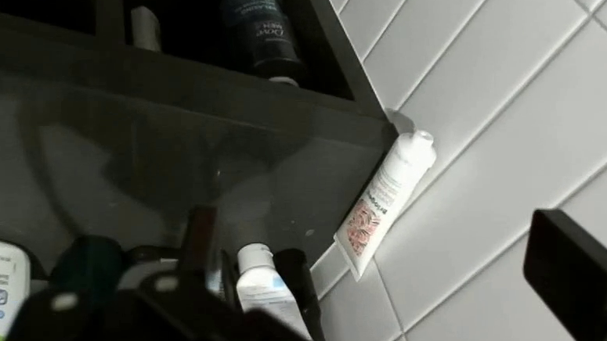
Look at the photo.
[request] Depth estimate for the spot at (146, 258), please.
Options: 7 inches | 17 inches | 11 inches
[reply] 17 inches
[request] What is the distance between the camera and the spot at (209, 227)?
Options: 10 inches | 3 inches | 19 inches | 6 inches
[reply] 6 inches
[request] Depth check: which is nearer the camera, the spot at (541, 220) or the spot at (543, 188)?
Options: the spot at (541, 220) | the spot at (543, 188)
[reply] the spot at (541, 220)
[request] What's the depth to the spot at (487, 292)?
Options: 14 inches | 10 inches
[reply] 14 inches
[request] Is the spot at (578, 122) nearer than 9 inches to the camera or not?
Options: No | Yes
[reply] No
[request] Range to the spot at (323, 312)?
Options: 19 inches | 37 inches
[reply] 19 inches
